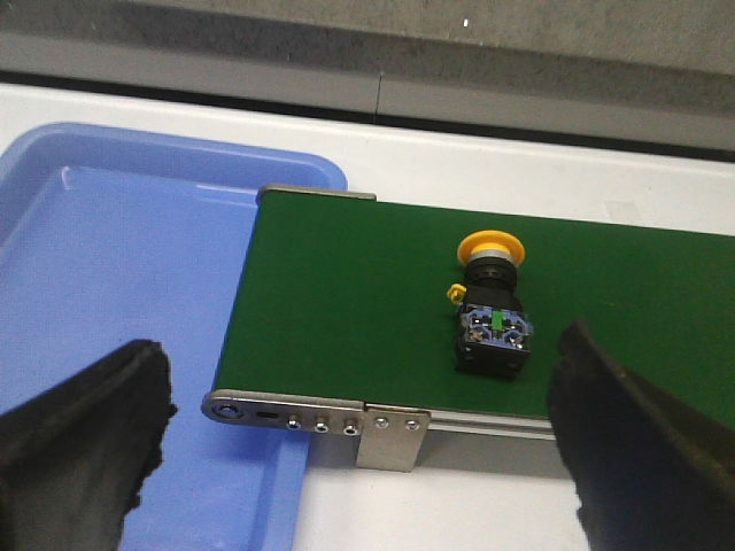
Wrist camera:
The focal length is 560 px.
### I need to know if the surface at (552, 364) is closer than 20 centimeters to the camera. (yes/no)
no

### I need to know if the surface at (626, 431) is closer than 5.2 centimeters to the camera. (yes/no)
no

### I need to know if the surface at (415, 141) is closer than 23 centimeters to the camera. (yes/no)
no

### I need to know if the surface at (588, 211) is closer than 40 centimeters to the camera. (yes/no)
no

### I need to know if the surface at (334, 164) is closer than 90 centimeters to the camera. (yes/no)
yes

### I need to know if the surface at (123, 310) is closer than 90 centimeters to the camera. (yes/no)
yes

